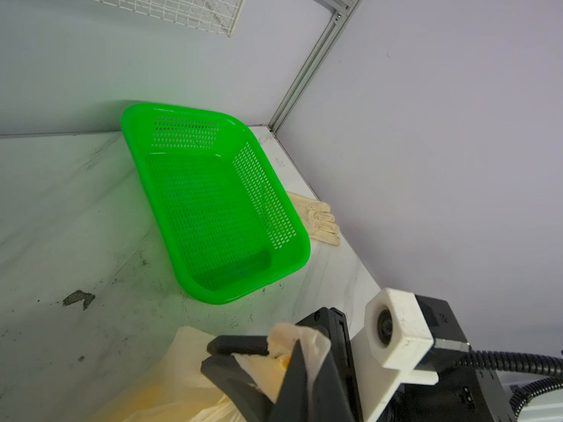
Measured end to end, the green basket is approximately 0.38 m.
